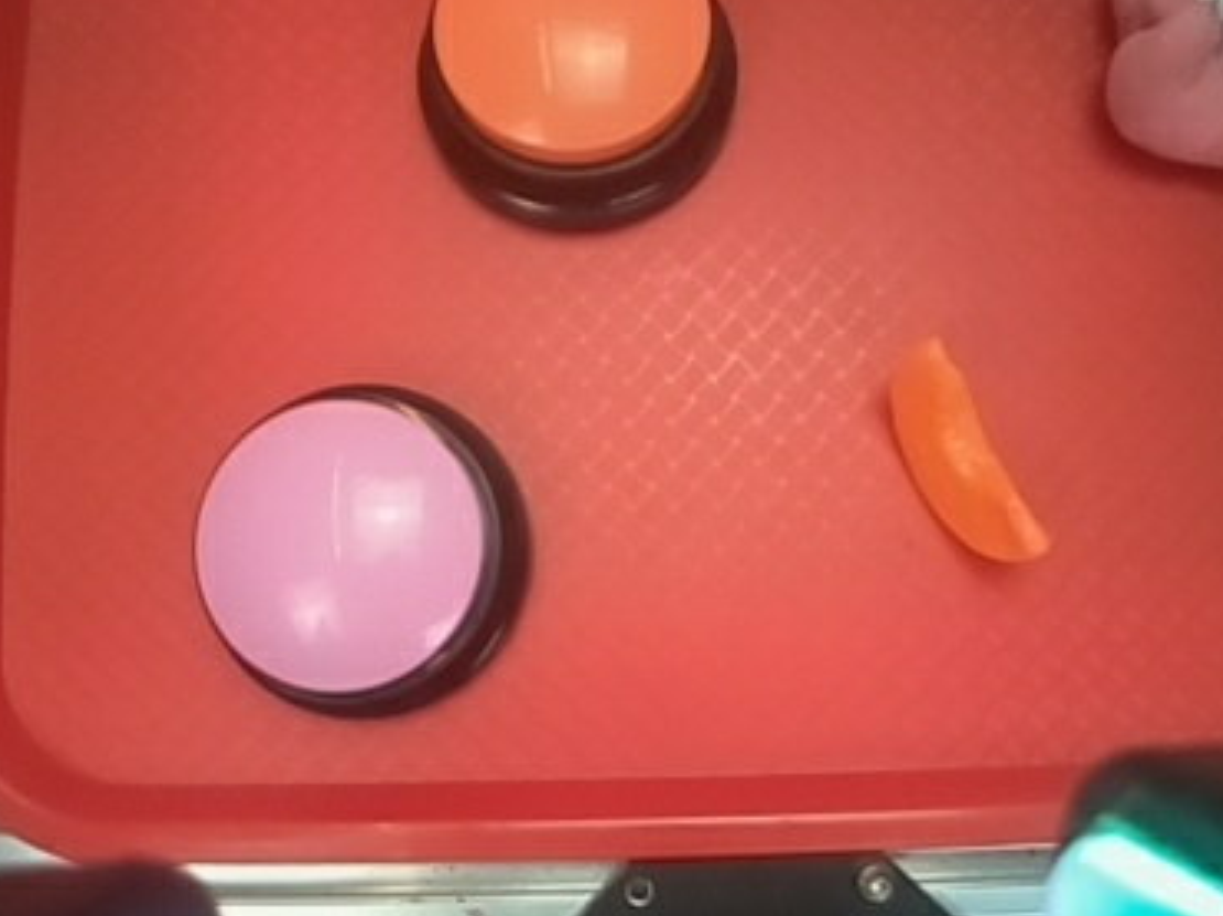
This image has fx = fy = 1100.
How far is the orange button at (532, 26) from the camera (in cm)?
27.8
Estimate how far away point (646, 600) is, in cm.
29.3
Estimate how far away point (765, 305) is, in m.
0.301
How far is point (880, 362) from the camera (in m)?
0.300
